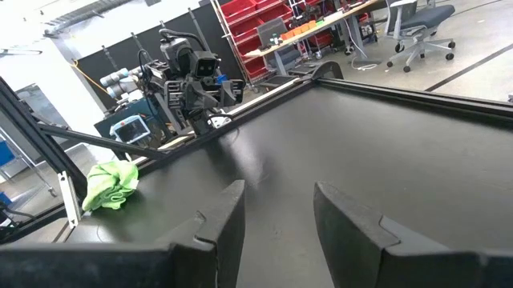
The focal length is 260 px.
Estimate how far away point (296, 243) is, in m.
0.314
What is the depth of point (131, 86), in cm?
244.1
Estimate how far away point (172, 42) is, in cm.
59.4
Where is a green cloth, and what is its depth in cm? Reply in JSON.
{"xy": [113, 181], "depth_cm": 61.4}
